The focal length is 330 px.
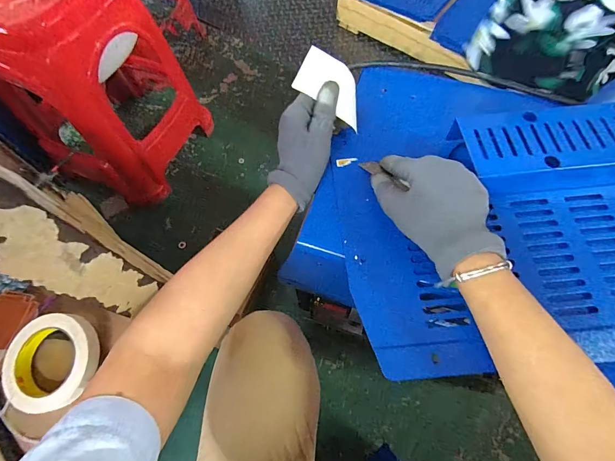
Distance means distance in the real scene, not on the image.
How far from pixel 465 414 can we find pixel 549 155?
613 mm

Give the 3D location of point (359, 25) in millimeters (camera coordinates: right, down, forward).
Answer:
(194, -768, 1219)

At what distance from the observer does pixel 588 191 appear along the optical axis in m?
0.357

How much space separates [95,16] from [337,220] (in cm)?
68.5

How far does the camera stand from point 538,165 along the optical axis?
1.098ft

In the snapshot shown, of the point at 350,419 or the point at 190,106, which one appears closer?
the point at 350,419

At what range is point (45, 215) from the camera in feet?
0.566

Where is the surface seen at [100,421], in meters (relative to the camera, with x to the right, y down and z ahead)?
(-0.135, 0.124, 0.212)

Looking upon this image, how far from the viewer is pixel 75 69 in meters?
0.636

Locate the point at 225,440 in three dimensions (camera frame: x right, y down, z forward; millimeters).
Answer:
(-96, 244, 380)

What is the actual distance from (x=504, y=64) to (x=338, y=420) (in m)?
0.789

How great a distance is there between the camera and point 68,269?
206mm

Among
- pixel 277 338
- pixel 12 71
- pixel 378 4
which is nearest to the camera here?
pixel 277 338

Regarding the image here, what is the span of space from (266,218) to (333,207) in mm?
82

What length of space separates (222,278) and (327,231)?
4.87 inches

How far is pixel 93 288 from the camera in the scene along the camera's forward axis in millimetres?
234

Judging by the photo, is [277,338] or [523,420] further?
[277,338]

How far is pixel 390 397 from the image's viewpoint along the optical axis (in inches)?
28.96

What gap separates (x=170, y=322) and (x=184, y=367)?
38 mm

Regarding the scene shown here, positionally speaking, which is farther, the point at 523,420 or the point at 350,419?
the point at 350,419

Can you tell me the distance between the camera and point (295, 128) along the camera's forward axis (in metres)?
0.365

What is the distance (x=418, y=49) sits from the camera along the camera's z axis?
1120mm

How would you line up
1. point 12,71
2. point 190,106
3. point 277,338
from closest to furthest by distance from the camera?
point 277,338
point 12,71
point 190,106
